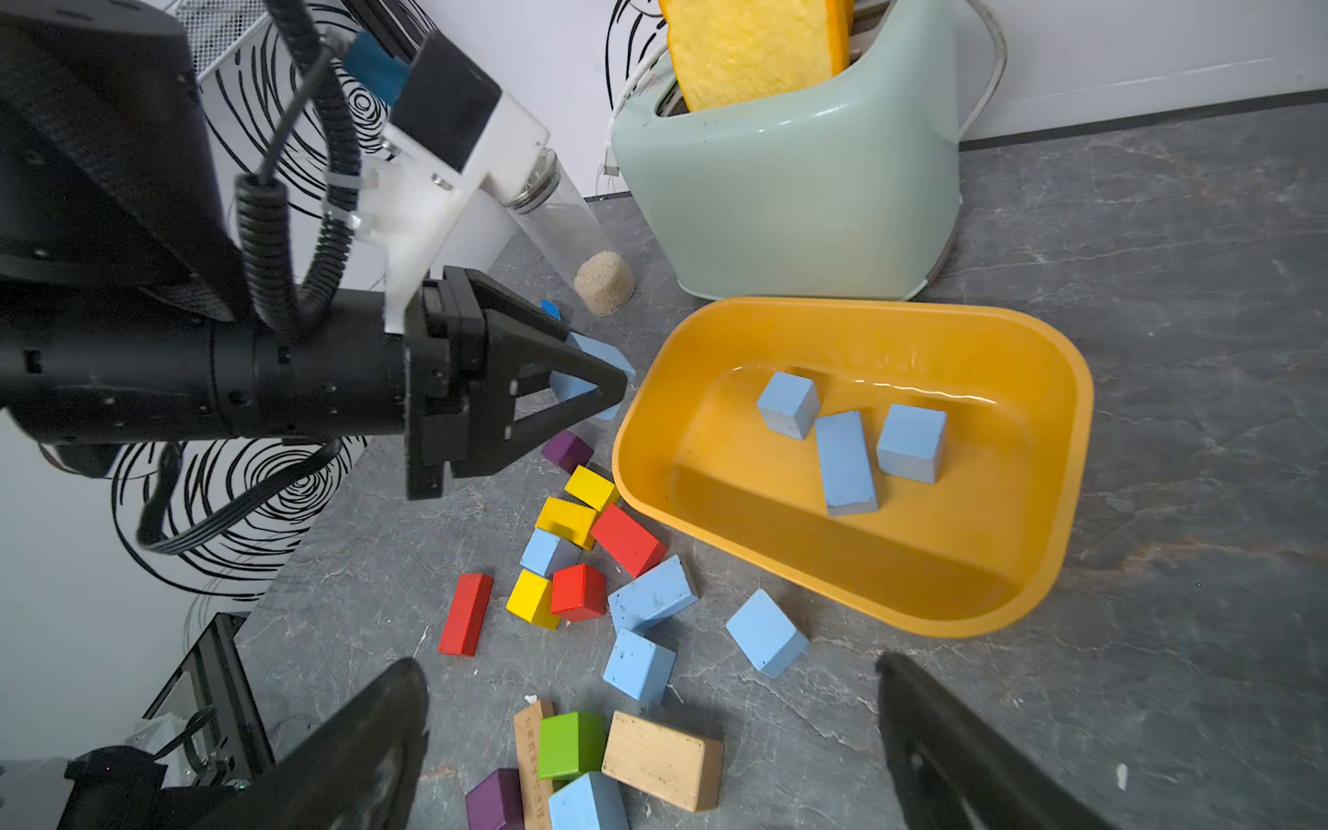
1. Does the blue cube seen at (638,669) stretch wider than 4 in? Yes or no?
no
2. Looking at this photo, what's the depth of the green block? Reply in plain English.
11.0 in or so.
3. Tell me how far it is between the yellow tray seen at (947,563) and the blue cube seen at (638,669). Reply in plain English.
I'd say 7.2 in.
